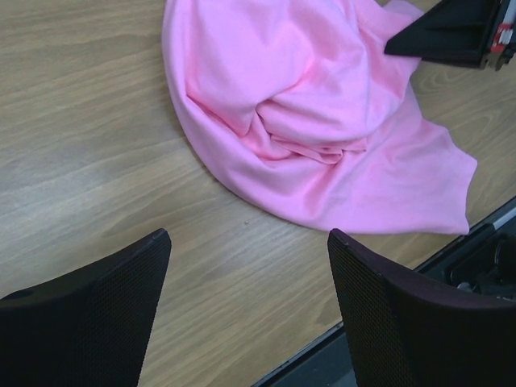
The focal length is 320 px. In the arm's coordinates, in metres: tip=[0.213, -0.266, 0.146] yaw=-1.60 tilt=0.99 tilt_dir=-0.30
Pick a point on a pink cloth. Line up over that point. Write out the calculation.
Pink cloth: at (296, 110)
Going straight down, the gripper lands at: (194, 228)
Error right in the picture ≈ 0.072 m
Error up in the picture ≈ 0.095 m
Picture right, in the arm's axes = (cos(yaw), sin(yaw)) = (cos(-1.60), sin(-1.60)) = (-0.029, -1.000)
Picture up, in the arm's axes = (-sin(yaw), cos(yaw)) = (1.000, -0.029)
Move = error right × picture right + error up × picture up = 0.072 × (-0.029, -1.000) + 0.095 × (1.000, -0.029) = (0.093, -0.075) m
Goal = tip + move = (0.213, -0.266) + (0.093, -0.075) = (0.306, -0.341) m
Distance to move = √(0.093² + (-0.075)²) = 0.119 m
Lined up to begin with (within 0.02 m)? 0.119 ≥ 0.02, so no
